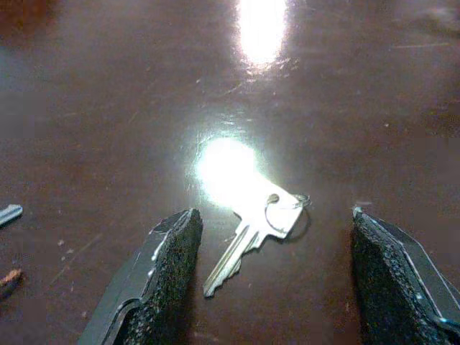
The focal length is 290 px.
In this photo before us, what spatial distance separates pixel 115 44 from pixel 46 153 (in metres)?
0.085

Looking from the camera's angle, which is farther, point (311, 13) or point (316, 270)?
point (311, 13)

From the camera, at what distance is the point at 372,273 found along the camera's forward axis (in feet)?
0.282

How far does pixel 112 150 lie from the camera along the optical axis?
0.136 meters

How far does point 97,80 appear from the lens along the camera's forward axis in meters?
0.162

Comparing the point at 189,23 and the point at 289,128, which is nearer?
the point at 289,128

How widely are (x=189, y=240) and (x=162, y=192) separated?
0.109 ft

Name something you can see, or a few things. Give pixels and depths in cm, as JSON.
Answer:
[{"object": "key", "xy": [253, 233], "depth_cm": 11.2}]

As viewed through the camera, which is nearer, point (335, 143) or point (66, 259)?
point (66, 259)

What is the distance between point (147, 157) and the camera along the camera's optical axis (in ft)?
0.438

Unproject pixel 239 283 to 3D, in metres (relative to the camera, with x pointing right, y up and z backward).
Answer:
(0.002, -0.039, -0.103)

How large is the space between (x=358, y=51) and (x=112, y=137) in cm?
14.5

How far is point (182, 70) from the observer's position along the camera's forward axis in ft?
0.544

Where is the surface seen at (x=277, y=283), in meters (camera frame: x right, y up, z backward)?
(0.016, -0.039, -0.103)

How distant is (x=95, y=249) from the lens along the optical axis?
11.1cm

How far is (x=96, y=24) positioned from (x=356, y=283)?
212 millimetres

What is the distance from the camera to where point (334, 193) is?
121 millimetres

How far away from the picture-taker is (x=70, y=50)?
7.00 inches
